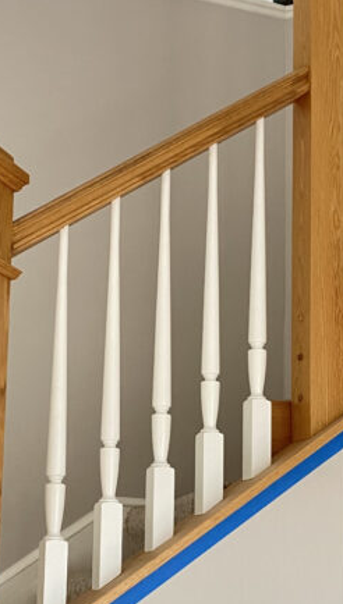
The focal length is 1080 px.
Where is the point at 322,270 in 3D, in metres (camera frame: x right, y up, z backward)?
(0.31, 0.06, -2.25)

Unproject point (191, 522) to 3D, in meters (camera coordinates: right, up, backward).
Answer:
(0.04, -0.41, -1.98)

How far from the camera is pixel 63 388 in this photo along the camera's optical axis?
1895mm

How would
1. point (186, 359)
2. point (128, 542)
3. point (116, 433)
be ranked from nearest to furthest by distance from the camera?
point (116, 433) → point (128, 542) → point (186, 359)

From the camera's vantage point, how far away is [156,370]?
2.00 metres

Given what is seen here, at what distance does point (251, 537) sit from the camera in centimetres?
204

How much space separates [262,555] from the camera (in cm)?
204

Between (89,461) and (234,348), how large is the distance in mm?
605

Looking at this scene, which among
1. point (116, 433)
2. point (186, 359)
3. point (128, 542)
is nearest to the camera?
point (116, 433)

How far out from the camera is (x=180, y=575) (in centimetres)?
195

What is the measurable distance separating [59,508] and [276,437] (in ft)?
1.82

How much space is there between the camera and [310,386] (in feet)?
7.16

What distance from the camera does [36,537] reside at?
3094 millimetres

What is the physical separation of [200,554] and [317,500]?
0.94 feet

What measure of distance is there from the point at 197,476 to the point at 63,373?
349 mm

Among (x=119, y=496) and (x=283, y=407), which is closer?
(x=283, y=407)

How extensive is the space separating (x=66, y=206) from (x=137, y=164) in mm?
175

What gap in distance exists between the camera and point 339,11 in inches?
95.1

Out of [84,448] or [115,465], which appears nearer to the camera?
[115,465]

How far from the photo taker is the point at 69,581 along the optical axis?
106 inches

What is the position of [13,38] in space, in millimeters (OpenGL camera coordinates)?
(-481, 792, -3386)

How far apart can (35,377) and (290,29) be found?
1.54m
